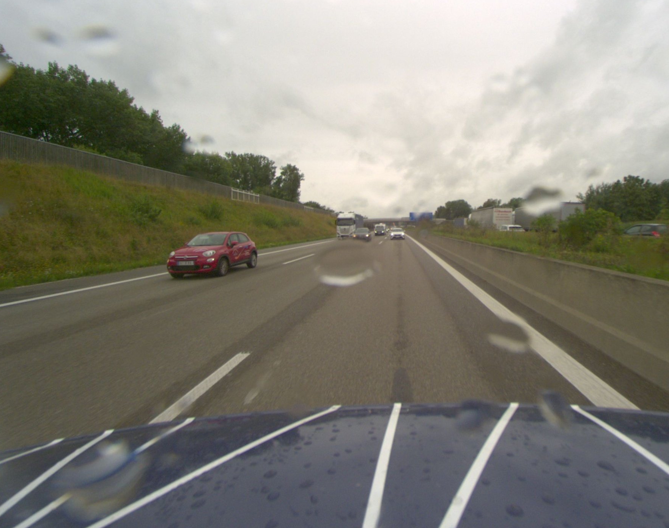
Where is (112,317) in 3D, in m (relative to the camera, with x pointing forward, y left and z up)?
(8.33, 4.45, -1.05)

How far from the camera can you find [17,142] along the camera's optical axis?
26.6m

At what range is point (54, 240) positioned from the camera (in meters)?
20.0

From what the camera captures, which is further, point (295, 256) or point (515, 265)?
point (295, 256)

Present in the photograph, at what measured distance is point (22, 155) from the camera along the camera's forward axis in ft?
88.6

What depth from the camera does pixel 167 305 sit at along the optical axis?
30.1 ft

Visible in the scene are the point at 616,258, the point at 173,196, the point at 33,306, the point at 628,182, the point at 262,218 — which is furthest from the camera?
the point at 628,182

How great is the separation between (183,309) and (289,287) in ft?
9.48

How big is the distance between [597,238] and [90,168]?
1435 inches

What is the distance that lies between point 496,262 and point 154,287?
1052 centimetres

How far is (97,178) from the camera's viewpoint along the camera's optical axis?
3050 cm

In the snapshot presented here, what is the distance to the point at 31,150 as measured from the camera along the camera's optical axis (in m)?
27.5

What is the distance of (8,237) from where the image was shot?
61.0ft

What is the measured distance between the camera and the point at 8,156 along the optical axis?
26.2 metres

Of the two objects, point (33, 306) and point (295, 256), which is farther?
point (295, 256)

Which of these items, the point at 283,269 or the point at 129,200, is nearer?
the point at 283,269

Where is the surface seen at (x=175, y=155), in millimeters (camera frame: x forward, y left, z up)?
(70089, 28742, 20775)

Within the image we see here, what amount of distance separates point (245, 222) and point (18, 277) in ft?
99.5

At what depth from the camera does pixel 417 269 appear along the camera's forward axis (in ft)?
41.9

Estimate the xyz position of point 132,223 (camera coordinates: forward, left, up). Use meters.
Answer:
(27.14, 13.63, 3.01)

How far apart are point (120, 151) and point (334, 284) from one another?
6021 cm

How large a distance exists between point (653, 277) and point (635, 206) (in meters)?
83.9

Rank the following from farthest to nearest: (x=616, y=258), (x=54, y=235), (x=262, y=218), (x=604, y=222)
(x=262, y=218)
(x=54, y=235)
(x=604, y=222)
(x=616, y=258)
